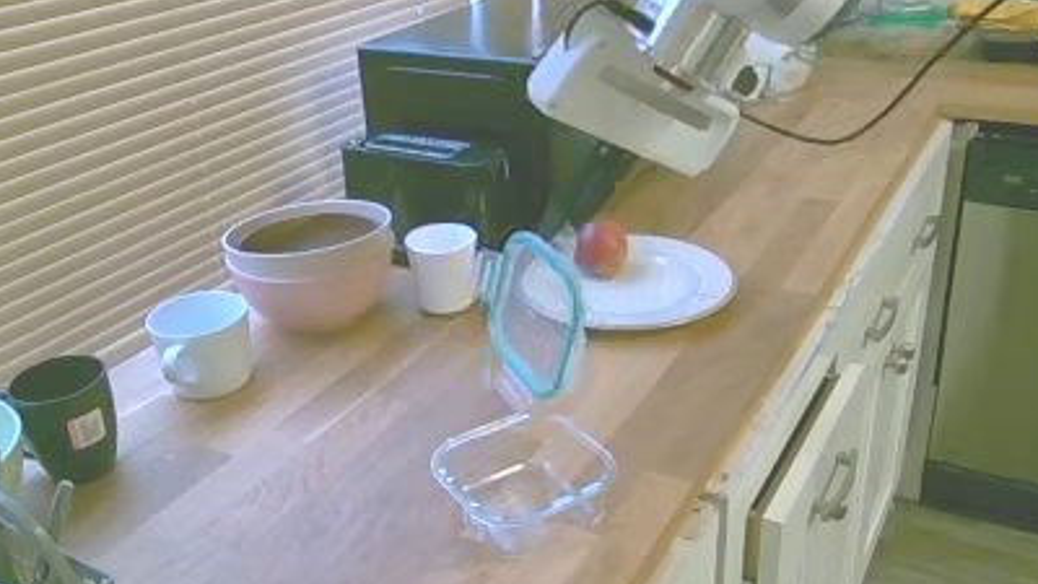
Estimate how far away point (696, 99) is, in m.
0.819
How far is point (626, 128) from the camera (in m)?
0.803
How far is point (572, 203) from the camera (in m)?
0.836
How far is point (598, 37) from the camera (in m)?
0.738
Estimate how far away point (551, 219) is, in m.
0.857
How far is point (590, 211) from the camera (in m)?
0.850
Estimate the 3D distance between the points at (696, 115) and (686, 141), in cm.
2.3
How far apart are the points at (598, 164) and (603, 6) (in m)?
0.132
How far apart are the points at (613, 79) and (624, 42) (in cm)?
3.0
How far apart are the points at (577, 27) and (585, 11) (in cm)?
1.2
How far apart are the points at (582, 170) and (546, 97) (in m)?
0.093
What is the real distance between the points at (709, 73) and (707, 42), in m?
0.027
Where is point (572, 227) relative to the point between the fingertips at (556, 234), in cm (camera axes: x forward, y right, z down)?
-1.2, 1.2, -0.6
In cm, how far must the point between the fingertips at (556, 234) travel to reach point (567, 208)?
3.0
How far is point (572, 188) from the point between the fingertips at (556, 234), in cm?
4.7
